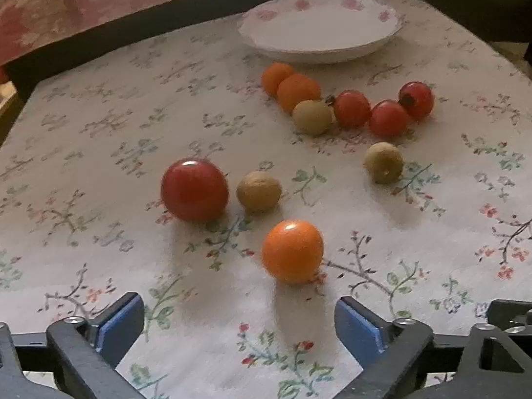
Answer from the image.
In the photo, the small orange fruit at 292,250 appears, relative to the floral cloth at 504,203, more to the left.
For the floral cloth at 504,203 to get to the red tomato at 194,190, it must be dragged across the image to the left.
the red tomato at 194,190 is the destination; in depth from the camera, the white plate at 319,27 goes closer
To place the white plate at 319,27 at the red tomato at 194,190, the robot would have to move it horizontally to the left in the image.
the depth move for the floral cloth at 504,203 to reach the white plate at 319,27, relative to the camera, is farther
